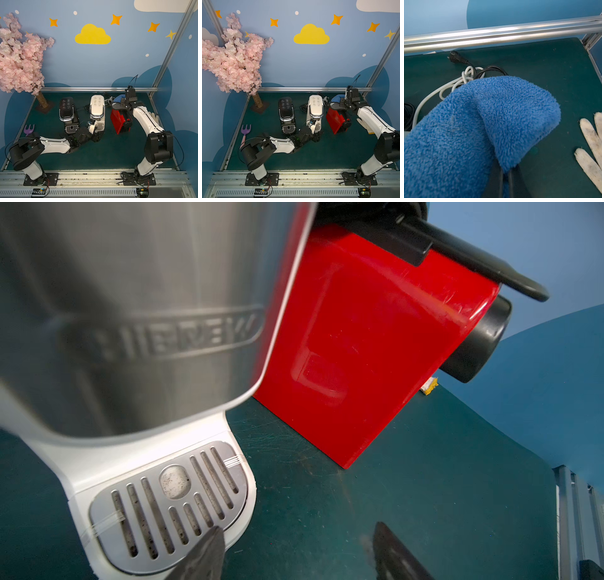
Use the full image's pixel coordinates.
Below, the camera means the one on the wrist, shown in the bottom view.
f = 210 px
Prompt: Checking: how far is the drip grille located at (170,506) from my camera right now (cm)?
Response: 14.6 centimetres

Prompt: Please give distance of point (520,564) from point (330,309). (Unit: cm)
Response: 32.7 centimetres

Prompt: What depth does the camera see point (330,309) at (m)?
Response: 0.168 metres

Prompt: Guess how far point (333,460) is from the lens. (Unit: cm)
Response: 23.4 centimetres

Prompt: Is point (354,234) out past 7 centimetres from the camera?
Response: yes

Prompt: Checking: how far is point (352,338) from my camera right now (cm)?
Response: 16.8 centimetres

